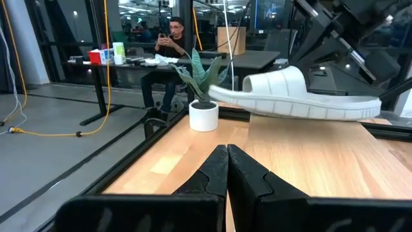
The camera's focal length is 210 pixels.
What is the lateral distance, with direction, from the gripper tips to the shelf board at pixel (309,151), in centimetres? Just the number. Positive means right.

+13.1

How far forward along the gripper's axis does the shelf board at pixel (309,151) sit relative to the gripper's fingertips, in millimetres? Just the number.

161

